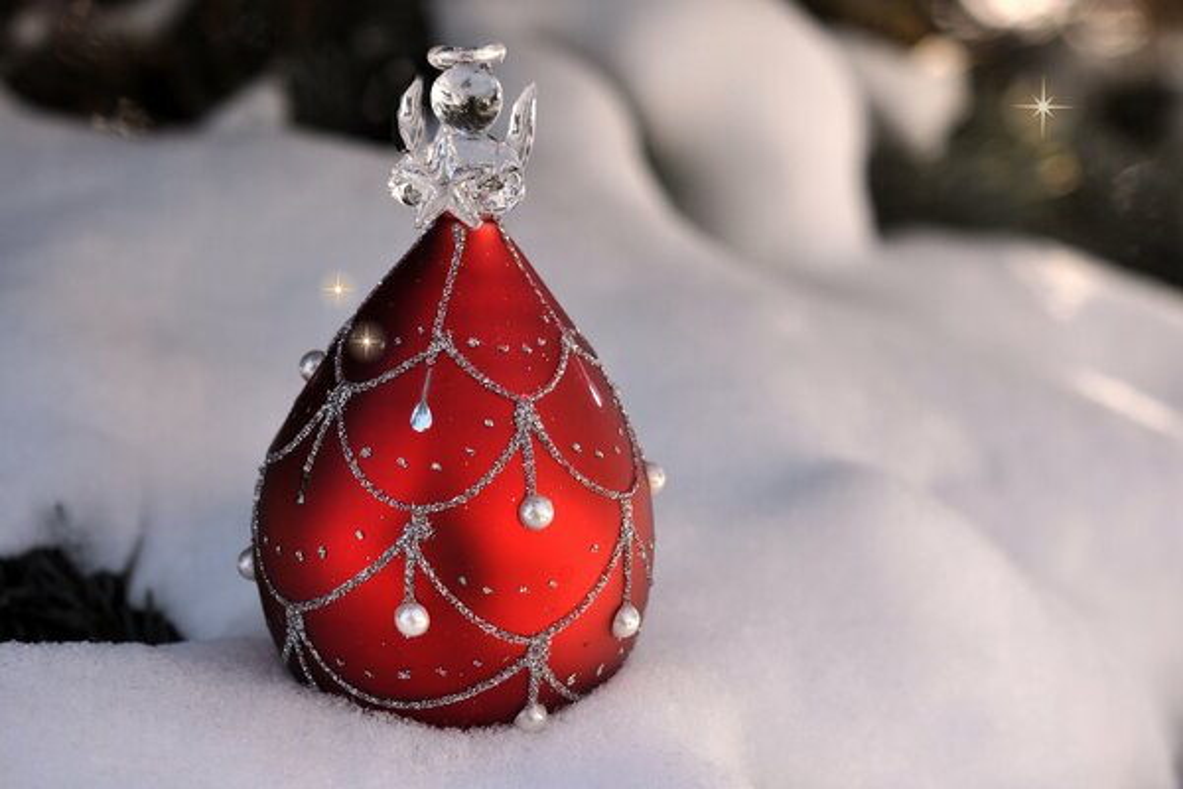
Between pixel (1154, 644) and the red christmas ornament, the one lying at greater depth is pixel (1154, 644).
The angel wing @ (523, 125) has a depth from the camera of 45.9 cm.
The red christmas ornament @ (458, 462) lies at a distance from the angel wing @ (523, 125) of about 7.0 cm.
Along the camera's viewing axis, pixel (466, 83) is 44.4 cm out.
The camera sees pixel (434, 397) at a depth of 44.2 cm.
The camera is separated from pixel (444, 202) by 45.3 cm.
